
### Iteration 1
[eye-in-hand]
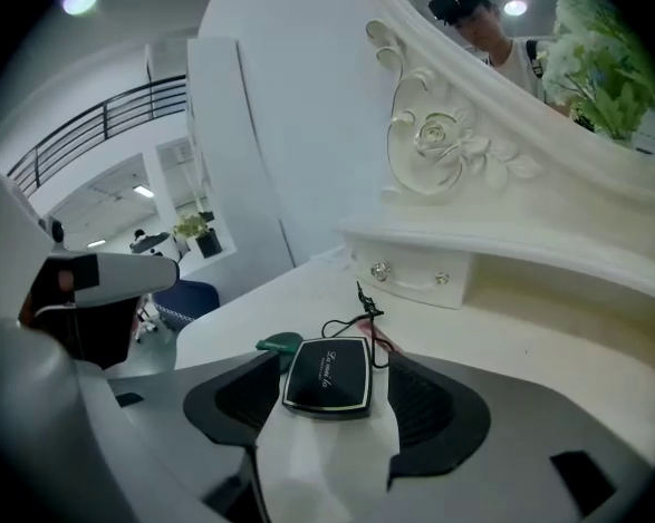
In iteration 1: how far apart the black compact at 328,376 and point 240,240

About 75.2 centimeters, straight-line.

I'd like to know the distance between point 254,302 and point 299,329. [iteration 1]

Close to 12.1 centimeters.


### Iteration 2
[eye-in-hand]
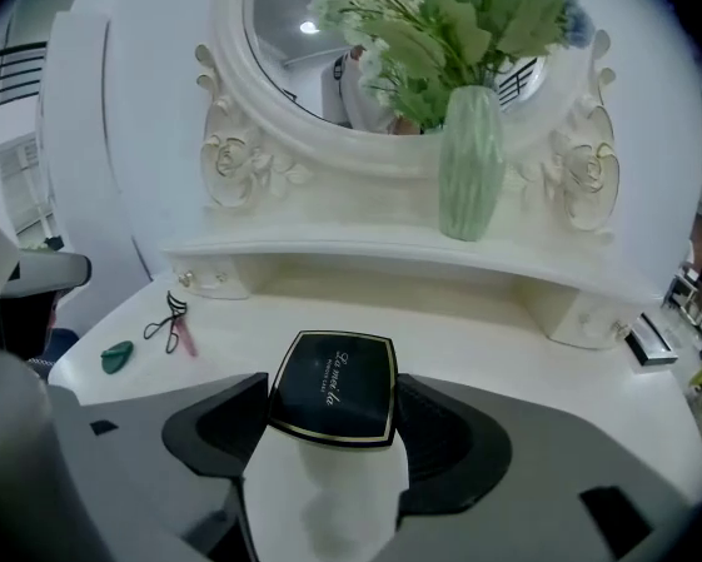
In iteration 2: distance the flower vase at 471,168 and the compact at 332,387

Around 17.7 centimeters, point to point.

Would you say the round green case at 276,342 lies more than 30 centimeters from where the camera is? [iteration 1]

no

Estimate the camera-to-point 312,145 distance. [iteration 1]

About 43.5 centimeters from the camera.

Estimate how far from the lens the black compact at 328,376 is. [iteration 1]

Estimated at 11.1 centimeters.

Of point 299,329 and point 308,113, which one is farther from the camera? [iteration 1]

point 308,113

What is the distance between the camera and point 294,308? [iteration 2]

22.3 centimeters, roughly.

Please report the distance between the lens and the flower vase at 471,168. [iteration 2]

Its depth is about 11.8 centimeters.

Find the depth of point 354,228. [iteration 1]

Approximately 20.2 centimeters.

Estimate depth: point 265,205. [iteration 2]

27.3 centimeters from the camera.

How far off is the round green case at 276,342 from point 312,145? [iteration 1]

Close to 50.1 centimeters.

